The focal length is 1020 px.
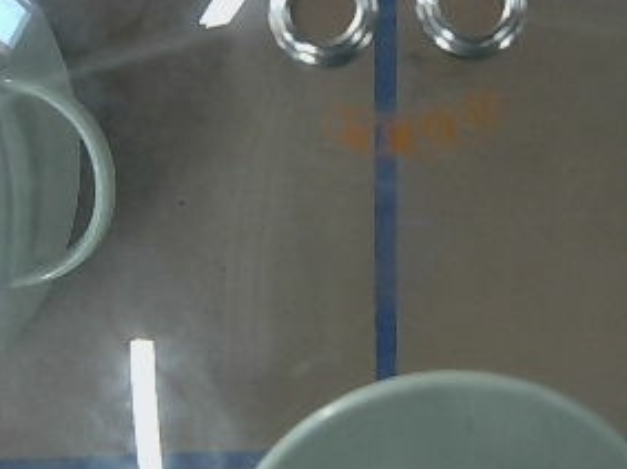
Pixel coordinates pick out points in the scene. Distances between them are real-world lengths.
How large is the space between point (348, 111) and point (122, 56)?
0.108m

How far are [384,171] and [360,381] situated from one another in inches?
3.88

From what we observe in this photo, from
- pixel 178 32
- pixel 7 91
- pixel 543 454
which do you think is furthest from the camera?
pixel 178 32

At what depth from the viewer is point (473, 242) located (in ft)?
1.535

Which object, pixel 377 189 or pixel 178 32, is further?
pixel 377 189

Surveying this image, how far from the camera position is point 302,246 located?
0.474 metres

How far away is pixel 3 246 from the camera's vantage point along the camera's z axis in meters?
0.355

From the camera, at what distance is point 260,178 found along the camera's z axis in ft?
1.507

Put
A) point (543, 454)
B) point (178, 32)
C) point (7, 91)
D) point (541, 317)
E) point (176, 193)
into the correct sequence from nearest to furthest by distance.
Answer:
point (543, 454) → point (7, 91) → point (178, 32) → point (176, 193) → point (541, 317)

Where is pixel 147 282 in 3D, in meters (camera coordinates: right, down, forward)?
(-0.072, 0.021, 0.453)

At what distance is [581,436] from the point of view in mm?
166

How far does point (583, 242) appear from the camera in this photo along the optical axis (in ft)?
1.536

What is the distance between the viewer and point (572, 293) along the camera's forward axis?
18.67 inches

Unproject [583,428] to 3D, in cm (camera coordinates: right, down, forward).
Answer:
(4.4, 3.2, 16.7)

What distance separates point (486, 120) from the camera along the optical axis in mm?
453

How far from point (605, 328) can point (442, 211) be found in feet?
0.324

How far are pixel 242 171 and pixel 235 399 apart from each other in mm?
103

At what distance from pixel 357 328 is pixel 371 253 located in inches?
1.42

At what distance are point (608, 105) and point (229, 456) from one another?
23.2cm

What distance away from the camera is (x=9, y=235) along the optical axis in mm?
356

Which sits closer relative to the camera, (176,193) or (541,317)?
(176,193)

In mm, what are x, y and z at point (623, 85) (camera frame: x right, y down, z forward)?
(138, -67, 447)
